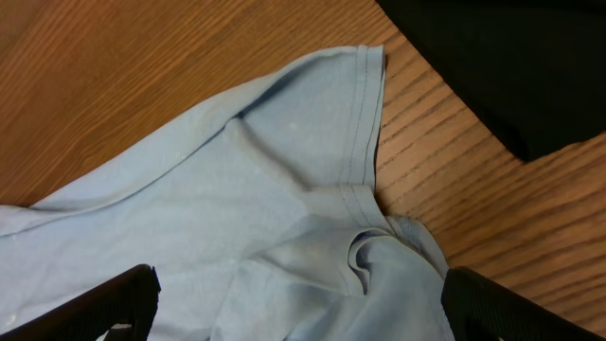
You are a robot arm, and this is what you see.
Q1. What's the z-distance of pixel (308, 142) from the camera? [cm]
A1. 20.2

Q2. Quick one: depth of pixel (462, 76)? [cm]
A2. 17.2

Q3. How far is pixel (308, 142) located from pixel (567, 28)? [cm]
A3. 14.9

